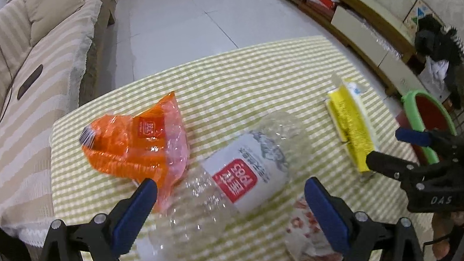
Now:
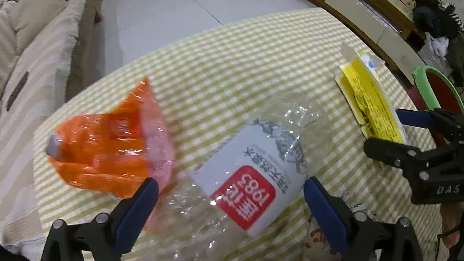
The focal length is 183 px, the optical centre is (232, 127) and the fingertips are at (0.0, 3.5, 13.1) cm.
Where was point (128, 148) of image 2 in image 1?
[153, 145]
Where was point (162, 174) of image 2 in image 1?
[177, 169]
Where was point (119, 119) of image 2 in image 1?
[147, 122]
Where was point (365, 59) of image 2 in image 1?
[352, 86]
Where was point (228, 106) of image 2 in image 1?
[233, 119]
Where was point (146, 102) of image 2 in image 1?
[170, 111]
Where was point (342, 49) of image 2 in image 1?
[332, 77]
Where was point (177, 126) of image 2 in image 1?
[191, 132]
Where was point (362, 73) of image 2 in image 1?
[347, 99]
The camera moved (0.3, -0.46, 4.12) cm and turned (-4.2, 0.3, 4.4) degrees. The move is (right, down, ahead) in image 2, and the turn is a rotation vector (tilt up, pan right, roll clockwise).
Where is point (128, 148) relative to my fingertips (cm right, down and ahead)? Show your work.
In image 1: (153, 145)
Lens distortion: too large to triangulate
Depth ~ 12.1 cm
Right of the camera ~ -7.7 cm
Down from the camera ~ 1.5 cm
From the fingertips = (right, down, depth) - fingertips = (-7.7, 1.5, 12.1) - (0.0, 3.5, 13.1) = (-7.7, -2.0, -1.0) cm
Between the fingers? no
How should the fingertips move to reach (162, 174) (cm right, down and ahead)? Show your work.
In image 1: (177, 169)
Lens distortion: too large to triangulate
Depth ~ 12.9 cm
Right of the camera ~ -5.3 cm
Down from the camera ~ 3.6 cm
From the fingertips = (right, down, depth) - fingertips = (-5.3, 3.6, 12.9) - (0.0, 3.5, 13.1) = (-5.3, 0.1, -0.2) cm
Between the fingers? no
